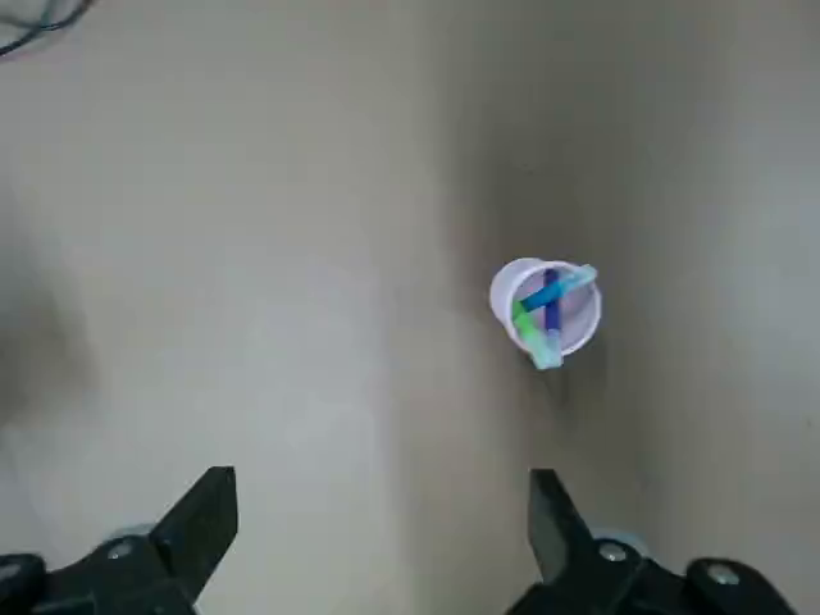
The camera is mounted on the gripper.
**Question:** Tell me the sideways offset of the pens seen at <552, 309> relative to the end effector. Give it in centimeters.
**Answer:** right: 14.3

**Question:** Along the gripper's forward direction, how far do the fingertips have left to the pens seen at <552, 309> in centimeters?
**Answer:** 34.8

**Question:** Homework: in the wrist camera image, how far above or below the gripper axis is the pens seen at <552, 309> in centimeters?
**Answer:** up: 1.2

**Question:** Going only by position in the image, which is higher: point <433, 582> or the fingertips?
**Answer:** the fingertips

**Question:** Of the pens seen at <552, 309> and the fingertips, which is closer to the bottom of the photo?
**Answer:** the fingertips

